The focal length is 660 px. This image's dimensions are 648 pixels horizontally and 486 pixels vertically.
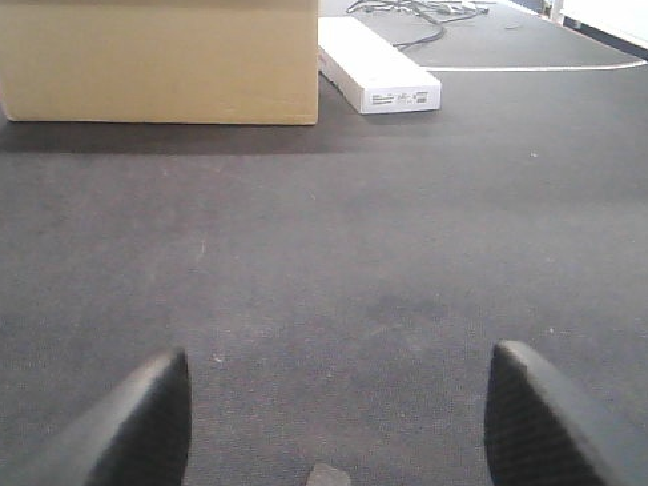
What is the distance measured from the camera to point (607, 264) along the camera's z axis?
2.125 ft

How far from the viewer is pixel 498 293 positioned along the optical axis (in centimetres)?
59.7

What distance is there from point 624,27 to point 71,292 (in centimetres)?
144.7

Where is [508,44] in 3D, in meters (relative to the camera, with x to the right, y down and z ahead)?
(0.438, -0.470, 1.536)

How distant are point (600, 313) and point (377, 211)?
0.27m

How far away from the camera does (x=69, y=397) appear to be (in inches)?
18.56

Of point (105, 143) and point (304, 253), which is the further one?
point (105, 143)

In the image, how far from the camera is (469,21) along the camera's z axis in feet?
5.79

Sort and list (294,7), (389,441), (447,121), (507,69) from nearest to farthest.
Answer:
1. (389,441)
2. (294,7)
3. (447,121)
4. (507,69)

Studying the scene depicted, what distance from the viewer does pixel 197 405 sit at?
1.529 feet

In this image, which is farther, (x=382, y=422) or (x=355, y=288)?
(x=355, y=288)

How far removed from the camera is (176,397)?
0.11m

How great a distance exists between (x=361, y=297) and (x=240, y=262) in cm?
12.8

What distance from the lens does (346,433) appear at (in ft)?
1.46

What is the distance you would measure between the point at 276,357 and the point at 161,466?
1.354 ft

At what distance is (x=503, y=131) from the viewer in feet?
3.25

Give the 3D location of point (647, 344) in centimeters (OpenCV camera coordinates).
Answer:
(26.5, 8.3, 53.7)

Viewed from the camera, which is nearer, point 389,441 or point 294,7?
point 389,441

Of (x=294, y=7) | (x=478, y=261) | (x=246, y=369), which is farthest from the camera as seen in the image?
(x=294, y=7)

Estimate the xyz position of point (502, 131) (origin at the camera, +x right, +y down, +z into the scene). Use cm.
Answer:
(27.2, -17.1, 99.2)

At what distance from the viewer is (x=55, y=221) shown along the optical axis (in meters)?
0.70

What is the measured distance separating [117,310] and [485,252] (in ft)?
1.17

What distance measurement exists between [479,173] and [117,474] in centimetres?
80.2
